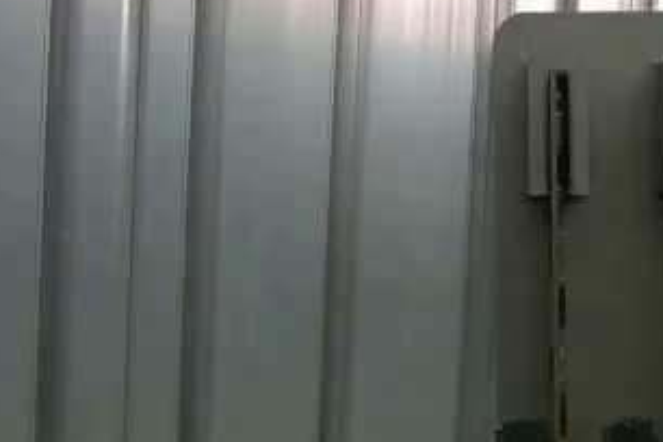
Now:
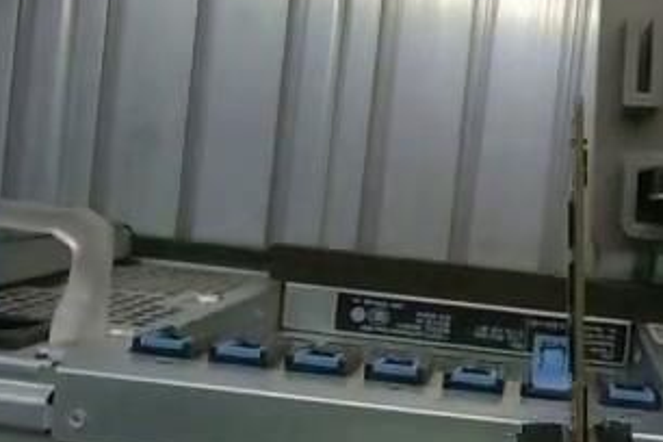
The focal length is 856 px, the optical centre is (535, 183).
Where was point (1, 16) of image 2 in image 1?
out of view
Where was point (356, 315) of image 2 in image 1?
out of view
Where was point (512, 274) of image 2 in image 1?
out of view
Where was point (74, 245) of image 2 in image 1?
out of view
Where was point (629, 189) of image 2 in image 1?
out of view
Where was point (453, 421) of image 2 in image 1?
out of view
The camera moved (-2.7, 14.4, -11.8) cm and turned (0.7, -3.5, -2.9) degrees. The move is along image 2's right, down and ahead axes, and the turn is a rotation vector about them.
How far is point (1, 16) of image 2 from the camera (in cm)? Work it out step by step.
Same point in image 1: out of view, so can't triangulate
Estimated depth ≈ 36.1 cm
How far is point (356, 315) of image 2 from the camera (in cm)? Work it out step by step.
Same point in image 1: out of view, so can't triangulate
Estimated depth ≈ 34.3 cm
